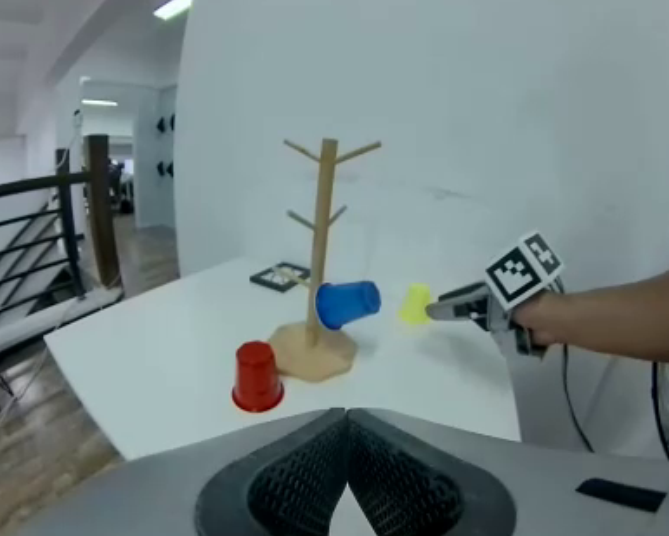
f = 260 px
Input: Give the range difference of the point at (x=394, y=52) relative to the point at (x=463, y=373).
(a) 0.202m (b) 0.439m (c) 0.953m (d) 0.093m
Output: d
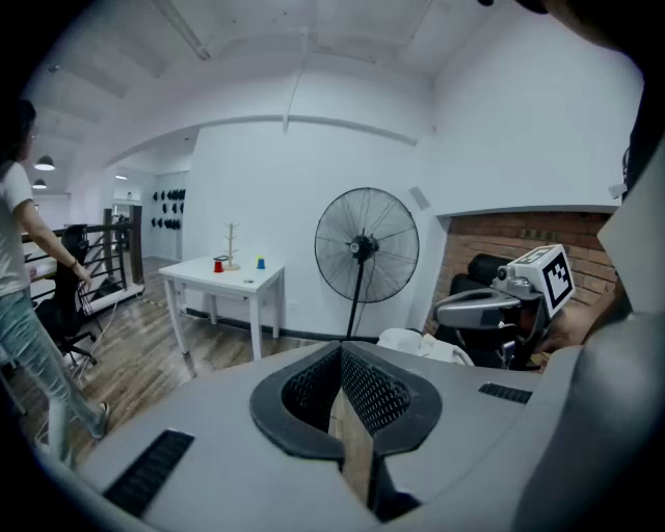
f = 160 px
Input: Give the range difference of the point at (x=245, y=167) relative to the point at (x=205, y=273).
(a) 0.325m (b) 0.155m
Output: a
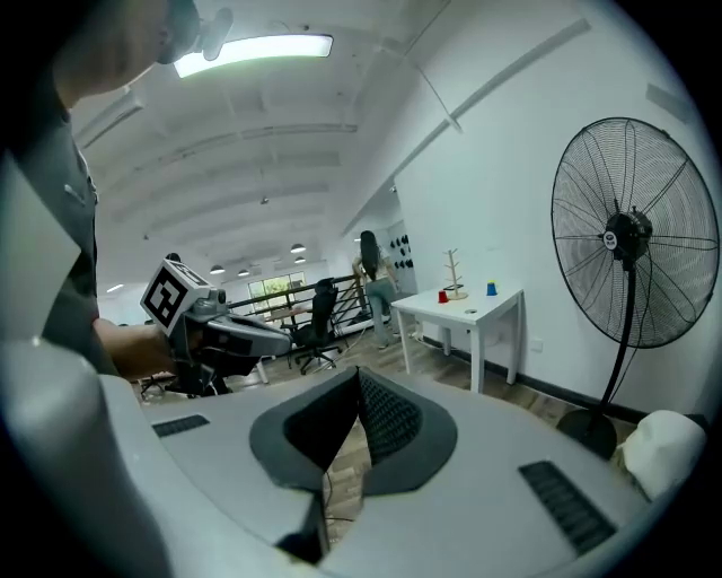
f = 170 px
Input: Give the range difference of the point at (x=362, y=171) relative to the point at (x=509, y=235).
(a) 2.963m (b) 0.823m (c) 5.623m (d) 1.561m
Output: d
